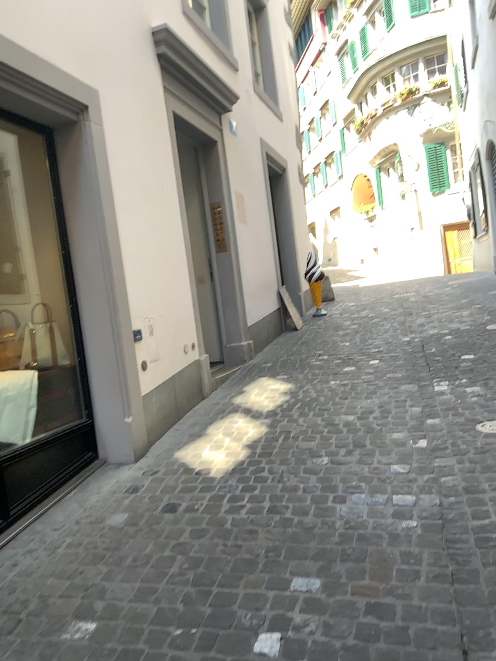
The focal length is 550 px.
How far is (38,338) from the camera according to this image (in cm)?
349

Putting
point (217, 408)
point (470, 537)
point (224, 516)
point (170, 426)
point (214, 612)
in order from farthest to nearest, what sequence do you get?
point (217, 408) > point (170, 426) > point (224, 516) > point (470, 537) > point (214, 612)

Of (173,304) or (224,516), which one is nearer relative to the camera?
(224,516)

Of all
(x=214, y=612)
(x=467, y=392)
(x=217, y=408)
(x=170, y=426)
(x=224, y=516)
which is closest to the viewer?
(x=214, y=612)

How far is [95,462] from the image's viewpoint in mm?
3379

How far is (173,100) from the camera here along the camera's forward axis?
4.63m

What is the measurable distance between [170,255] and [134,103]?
43.0 inches

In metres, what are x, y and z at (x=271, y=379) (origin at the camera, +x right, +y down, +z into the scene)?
(0.20, 0.45, 4.85)

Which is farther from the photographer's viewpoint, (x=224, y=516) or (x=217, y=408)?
(x=217, y=408)

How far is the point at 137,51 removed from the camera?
3.97 m

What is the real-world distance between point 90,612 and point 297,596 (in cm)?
75

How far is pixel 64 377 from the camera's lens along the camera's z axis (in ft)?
10.9

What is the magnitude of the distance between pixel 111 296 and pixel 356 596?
7.20 ft

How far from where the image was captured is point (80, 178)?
3.32 m

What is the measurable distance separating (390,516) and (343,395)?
1786mm

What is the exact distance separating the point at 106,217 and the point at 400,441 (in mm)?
2174

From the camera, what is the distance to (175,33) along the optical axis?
453 centimetres

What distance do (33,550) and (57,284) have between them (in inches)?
65.9

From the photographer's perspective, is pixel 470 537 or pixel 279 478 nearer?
pixel 470 537

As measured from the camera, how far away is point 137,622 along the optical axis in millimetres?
1905

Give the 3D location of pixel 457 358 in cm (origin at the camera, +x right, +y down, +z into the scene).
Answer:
(170, 25, 449)

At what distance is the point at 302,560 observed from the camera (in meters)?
2.14

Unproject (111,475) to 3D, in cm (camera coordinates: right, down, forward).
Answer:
(-79, 84, 317)
